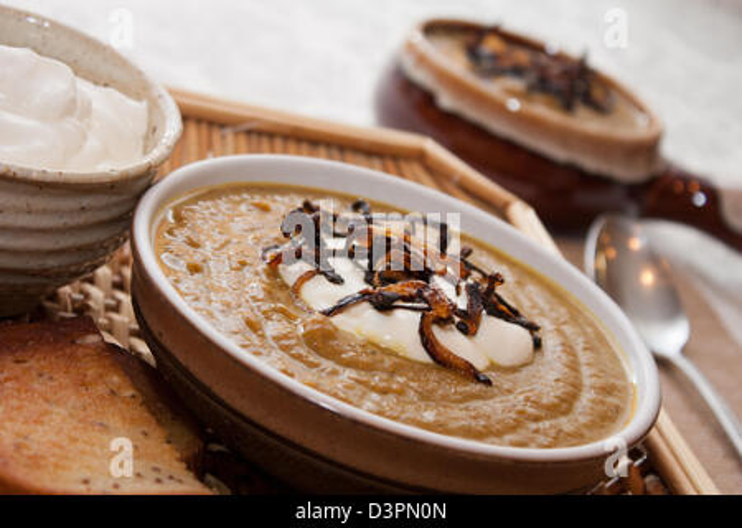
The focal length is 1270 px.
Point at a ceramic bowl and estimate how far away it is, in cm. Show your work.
Pixel: (330, 423)
Endpoints: (132, 284), (632, 443)
Size in the image = sqrt((632 - 132)^2 + (443 - 284)^2) = 525 px
True size: about 12.9 cm
Distance = focal length * true size / size in the image = 1270 * 12.9 / 525 = 31.2 cm
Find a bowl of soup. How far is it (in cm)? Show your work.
Pixel: (380, 334)
Endpoints: (137, 249), (652, 423)
Size in the image = sqrt((652 - 137)^2 + (423 - 249)^2) = 544 px
True size: about 14.6 cm
Distance = focal length * true size / size in the image = 1270 * 14.6 / 544 = 34.1 cm
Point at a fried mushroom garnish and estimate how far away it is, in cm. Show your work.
Pixel: (401, 279)
Endpoints: (282, 223), (540, 342)
Size in the image = sqrt((540 - 282)^2 + (342 - 223)^2) = 284 px
True size: about 8.0 cm
Distance = focal length * true size / size in the image = 1270 * 8.0 / 284 = 35.8 cm
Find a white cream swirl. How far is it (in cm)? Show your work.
Pixel: (404, 322)
Endpoints: (279, 273), (530, 358)
Size in the image = sqrt((530 - 279)^2 + (358 - 273)^2) = 265 px
True size: about 7.2 cm
Distance = focal length * true size / size in the image = 1270 * 7.2 / 265 = 34.5 cm
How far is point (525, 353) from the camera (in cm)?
35.5
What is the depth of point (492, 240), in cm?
42.4
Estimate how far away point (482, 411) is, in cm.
32.6
